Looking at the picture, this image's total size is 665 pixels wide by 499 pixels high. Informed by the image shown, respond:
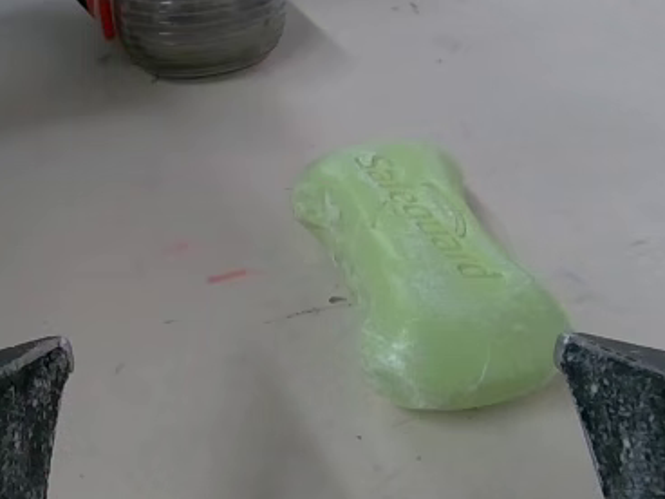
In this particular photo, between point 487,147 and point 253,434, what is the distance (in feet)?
0.455

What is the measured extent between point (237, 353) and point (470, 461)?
0.194 ft

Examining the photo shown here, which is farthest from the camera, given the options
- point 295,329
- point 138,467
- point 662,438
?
point 295,329

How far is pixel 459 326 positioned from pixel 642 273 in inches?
2.72

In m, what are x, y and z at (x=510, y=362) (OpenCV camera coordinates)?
(0.038, 0.024, 0.154)

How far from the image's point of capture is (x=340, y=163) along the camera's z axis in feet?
0.657

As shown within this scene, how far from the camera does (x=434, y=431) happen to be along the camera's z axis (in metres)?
0.154

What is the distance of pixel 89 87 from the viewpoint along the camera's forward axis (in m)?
0.275

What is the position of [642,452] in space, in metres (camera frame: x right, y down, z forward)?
(0.036, 0.024, 0.085)

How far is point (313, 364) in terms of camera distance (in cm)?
16.7

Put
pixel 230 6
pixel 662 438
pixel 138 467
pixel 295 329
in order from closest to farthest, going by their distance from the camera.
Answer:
1. pixel 662 438
2. pixel 138 467
3. pixel 295 329
4. pixel 230 6

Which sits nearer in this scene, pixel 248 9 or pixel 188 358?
pixel 188 358

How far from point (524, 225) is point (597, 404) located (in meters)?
0.123

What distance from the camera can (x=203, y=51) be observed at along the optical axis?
0.879 ft

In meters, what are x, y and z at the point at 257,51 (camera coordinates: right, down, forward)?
(-0.030, -0.077, 0.281)

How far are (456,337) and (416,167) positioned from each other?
0.194 ft

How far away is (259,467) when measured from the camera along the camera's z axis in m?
0.144

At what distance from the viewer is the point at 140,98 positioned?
26.8 cm

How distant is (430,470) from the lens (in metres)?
0.146

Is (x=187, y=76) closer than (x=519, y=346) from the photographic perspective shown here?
No

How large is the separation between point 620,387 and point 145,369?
0.356 ft

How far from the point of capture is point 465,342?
156mm
